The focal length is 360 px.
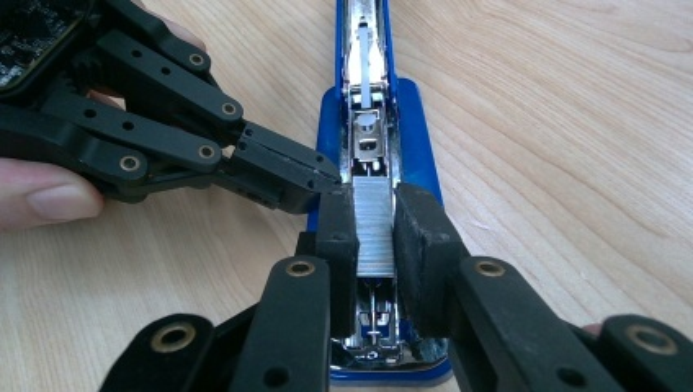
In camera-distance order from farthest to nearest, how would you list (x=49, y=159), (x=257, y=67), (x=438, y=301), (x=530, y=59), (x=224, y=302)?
(x=257, y=67) → (x=530, y=59) → (x=224, y=302) → (x=49, y=159) → (x=438, y=301)

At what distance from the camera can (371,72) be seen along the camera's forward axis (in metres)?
0.149

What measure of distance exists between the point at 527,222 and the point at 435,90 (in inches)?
3.17

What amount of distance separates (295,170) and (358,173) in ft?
0.081

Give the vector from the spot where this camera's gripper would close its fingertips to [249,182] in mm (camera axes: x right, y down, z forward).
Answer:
(-42, -11, 11)

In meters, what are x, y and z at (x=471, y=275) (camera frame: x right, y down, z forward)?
(0.024, 0.015, 0.067)

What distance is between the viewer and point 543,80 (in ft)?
0.572

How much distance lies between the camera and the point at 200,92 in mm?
121

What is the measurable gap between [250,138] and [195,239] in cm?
6.8

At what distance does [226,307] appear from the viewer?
0.145m

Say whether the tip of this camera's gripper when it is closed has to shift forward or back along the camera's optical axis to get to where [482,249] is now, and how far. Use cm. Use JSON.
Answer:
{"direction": "forward", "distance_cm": 2.8}

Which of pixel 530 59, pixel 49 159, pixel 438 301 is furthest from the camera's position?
pixel 530 59

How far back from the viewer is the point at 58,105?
0.326 ft

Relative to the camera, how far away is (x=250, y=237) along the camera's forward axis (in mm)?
159

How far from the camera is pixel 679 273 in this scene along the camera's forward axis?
0.126 metres

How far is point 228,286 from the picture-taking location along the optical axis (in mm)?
149

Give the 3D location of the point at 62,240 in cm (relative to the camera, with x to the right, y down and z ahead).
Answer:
(-14.0, 2.2, 17.4)

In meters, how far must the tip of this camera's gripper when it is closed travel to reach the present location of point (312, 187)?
0.026

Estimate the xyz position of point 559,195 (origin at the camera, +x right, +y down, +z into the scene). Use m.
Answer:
(0.088, 0.000, 0.146)

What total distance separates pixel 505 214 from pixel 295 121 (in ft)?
0.364

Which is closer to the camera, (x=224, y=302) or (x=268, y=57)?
(x=224, y=302)

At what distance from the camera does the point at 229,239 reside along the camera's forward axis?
16.0cm

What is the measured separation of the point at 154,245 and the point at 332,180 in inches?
3.87

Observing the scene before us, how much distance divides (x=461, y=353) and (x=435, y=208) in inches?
1.25

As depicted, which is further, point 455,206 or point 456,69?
point 456,69

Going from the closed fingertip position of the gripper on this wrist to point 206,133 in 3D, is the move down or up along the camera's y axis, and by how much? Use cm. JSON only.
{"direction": "up", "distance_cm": 2.9}

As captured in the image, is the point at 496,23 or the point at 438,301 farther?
the point at 496,23
